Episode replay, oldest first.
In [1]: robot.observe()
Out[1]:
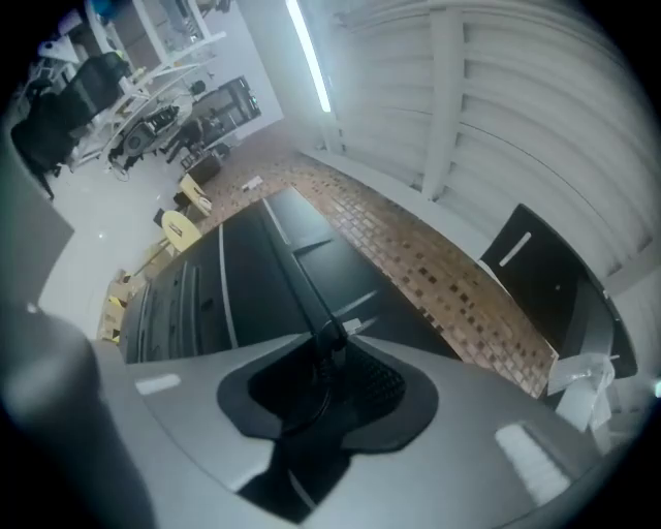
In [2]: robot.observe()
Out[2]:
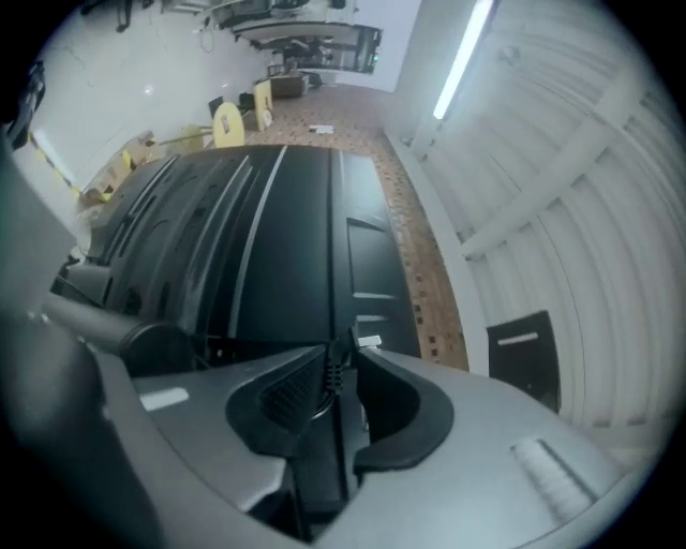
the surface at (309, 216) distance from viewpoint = 9.2 inches
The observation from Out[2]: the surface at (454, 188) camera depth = 50.5 inches
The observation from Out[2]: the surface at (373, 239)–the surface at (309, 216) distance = 4.2 inches
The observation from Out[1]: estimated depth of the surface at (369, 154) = 59.9 inches
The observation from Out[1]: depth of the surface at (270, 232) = 12.3 inches
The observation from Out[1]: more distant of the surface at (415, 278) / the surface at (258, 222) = the surface at (415, 278)
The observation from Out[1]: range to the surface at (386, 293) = 7.8 inches
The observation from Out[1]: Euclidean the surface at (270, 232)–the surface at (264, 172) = 88.9 inches
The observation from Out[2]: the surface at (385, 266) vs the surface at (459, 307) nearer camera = the surface at (385, 266)
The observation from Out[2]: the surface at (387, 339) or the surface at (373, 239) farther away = the surface at (373, 239)
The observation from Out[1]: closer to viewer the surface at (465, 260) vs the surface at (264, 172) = the surface at (465, 260)
